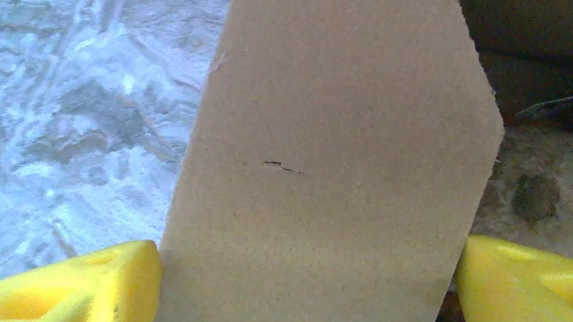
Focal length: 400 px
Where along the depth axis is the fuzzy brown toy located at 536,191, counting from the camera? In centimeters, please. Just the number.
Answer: 12.8
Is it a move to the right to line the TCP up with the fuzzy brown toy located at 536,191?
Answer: yes
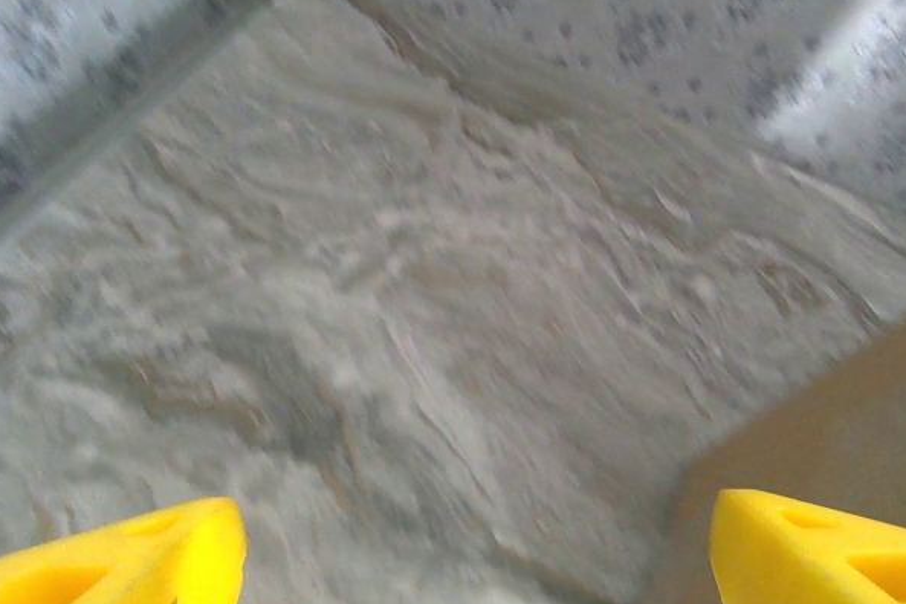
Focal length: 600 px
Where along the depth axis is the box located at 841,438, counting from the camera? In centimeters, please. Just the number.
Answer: 19.5
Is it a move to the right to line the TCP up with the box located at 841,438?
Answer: yes
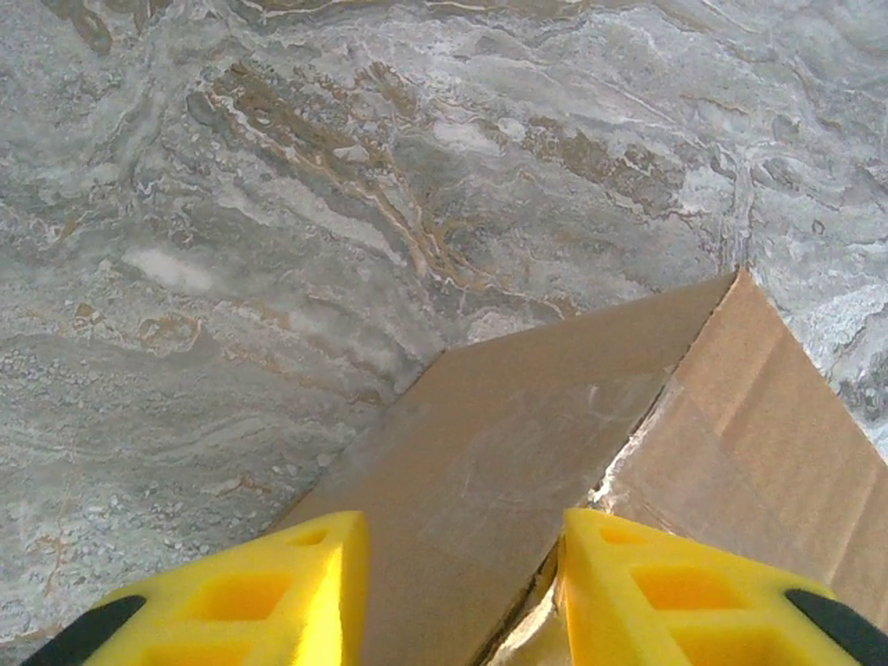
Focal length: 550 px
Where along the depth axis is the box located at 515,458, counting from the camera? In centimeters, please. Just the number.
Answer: 11.9
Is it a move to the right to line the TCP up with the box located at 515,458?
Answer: yes
